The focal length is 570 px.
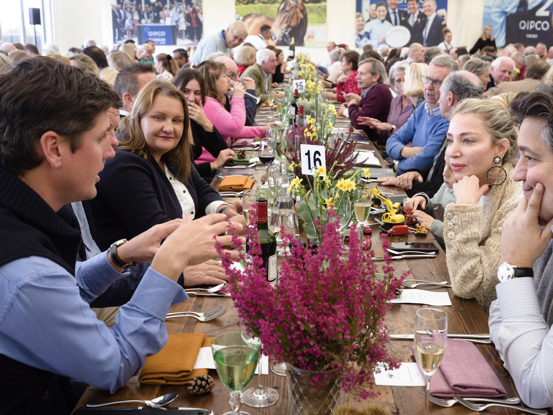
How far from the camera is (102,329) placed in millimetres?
1242

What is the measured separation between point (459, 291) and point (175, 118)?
153 cm

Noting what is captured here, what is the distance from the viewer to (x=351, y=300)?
1006 millimetres

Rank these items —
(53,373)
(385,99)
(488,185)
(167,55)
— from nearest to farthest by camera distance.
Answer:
(53,373)
(488,185)
(385,99)
(167,55)

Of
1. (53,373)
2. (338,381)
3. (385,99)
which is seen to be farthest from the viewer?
(385,99)

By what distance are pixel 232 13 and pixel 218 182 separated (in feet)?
50.4

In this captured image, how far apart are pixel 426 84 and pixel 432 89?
2.8 inches

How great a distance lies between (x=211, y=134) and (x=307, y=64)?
18.1 ft

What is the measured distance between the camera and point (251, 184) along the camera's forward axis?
329 centimetres

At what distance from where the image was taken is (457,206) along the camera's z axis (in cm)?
197

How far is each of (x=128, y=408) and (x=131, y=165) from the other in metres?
1.37

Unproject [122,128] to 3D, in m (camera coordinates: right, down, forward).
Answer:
(-0.73, -0.38, 2.72)

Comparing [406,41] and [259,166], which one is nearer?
[259,166]

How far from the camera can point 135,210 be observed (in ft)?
7.81

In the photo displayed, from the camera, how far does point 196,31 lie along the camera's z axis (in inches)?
700

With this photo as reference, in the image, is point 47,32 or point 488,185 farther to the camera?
point 47,32

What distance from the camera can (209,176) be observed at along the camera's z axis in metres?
4.40

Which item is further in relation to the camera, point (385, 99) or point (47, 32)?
point (47, 32)

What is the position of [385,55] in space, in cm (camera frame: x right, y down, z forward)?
(297, -413, 1531)

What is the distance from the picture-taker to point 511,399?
125cm

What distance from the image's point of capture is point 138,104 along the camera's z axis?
2641mm

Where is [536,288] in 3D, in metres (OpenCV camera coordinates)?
(0.73, 0.23, 1.55)

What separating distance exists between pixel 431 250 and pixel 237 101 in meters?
3.34
